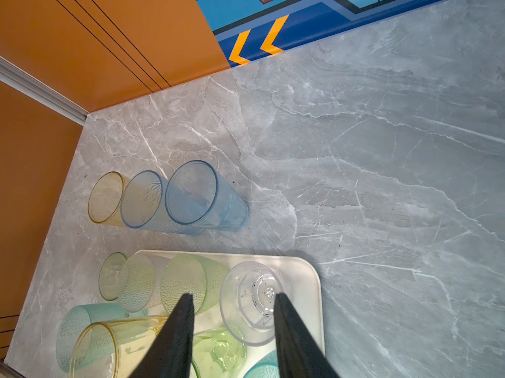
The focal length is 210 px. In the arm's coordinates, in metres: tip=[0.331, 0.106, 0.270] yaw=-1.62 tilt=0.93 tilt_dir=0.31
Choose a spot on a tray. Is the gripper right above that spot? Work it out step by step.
Tray: pixel (297, 271)
Where the gripper would land: (308, 283)
Offset right in the picture: about -0.014 m
Offset up in the picture: about 0.016 m
Picture right, in the arm's axes = (cos(yaw), sin(yaw)) = (cos(-1.62), sin(-1.62)) = (-0.049, -0.999)
Picture up, in the arm's axes = (-sin(yaw), cos(yaw)) = (0.999, -0.049)
Move = offset right * picture right + offset up * picture up = -0.014 * (-0.049, -0.999) + 0.016 * (0.999, -0.049) = (0.017, 0.013) m
Goal = tip + move = (0.331, 0.106) + (0.017, 0.013) = (0.348, 0.119) m
Length of the move = sqrt(0.017^2 + 0.013^2) = 0.021 m
Lined up (within 0.02 m)? 0.021 >= 0.02, so no
